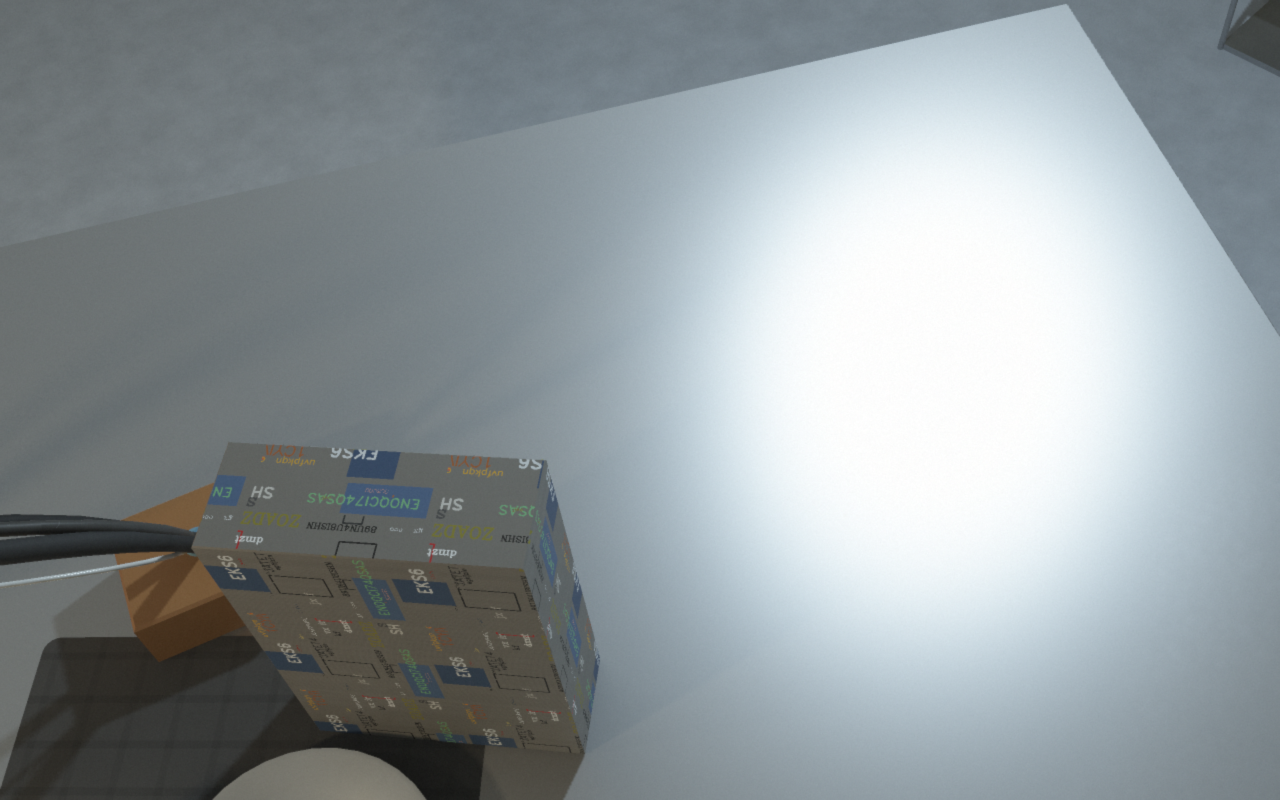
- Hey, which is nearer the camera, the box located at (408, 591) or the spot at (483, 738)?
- the box located at (408, 591)
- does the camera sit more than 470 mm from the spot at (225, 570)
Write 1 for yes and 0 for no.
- 1
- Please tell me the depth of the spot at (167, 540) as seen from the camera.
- about 819 mm
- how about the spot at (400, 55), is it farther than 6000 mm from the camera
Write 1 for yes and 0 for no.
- 0
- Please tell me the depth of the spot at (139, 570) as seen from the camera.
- about 891 mm
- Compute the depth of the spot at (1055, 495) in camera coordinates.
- about 912 mm
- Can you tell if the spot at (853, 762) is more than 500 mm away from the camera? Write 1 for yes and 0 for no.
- 1
